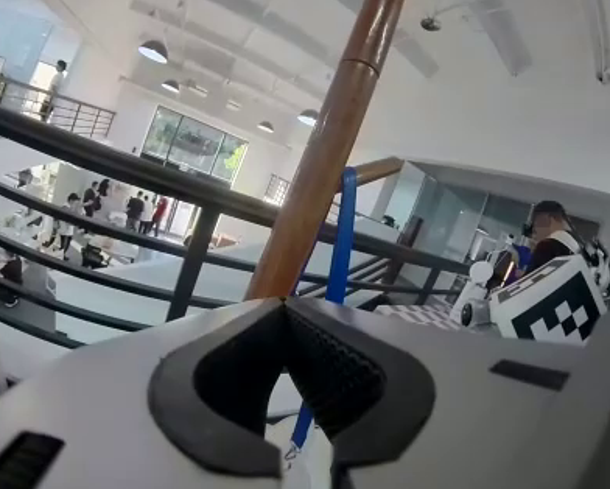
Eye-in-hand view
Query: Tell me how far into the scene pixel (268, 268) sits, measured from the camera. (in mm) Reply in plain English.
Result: Relative to the camera, pixel (268, 268) sits at a depth of 169 mm.
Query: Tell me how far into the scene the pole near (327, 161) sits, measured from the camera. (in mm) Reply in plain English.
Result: Relative to the camera, the pole near (327, 161) sits at a depth of 151 mm.
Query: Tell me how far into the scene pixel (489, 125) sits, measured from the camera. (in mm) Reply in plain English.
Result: Relative to the camera, pixel (489, 125) sits at a depth of 2587 mm.
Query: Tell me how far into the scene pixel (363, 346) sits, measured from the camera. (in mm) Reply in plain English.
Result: Relative to the camera, pixel (363, 346) sits at a depth of 74 mm.
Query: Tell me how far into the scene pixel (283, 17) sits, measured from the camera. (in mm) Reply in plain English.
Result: Relative to the camera, pixel (283, 17) sits at a depth of 2694 mm.
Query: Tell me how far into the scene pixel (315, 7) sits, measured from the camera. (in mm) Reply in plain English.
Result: Relative to the camera, pixel (315, 7) sits at a depth of 2315 mm.
